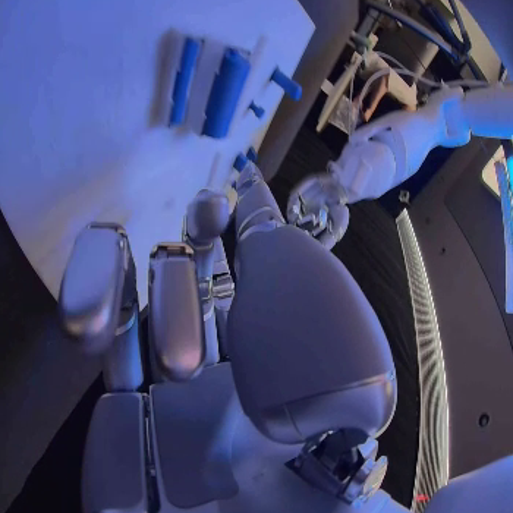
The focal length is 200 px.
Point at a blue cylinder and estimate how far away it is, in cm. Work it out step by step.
Pixel: (229, 82)
Edges: (211, 135), (239, 53)
Apparent span = √((239 - 211)² + (135 - 53)²) = 87 px
Real span ≈ 6.0 cm
Depth = focal length × real span / apparent span = 200 × 6.0 / 87 = 13.8 cm
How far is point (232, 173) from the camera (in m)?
0.327
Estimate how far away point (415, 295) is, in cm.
172.0
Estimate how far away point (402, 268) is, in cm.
194.4
